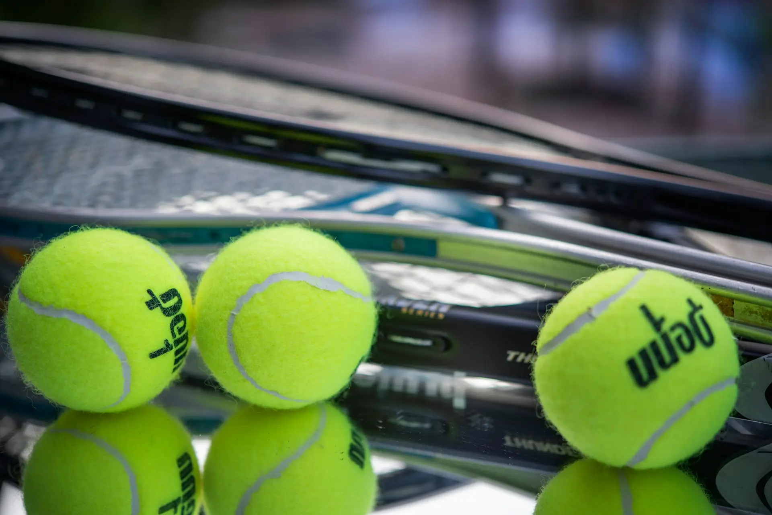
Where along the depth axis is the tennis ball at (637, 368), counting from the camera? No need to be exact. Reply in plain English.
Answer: The camera sees the tennis ball at (637, 368) at a depth of 40 cm.
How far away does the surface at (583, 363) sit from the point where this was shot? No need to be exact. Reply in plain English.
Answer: The image puts the surface at (583, 363) at a depth of 41 cm.
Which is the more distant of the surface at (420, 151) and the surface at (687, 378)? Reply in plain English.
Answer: Of the surface at (420, 151) and the surface at (687, 378), the more distant from the viewpoint is the surface at (420, 151).
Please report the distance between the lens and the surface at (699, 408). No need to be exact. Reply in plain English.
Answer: Seen from the camera, the surface at (699, 408) lies at a depth of 41 cm.
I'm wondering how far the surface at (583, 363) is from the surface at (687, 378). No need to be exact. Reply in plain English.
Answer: The actual distance between the surface at (687, 378) and the surface at (583, 363) is close to 3 cm.
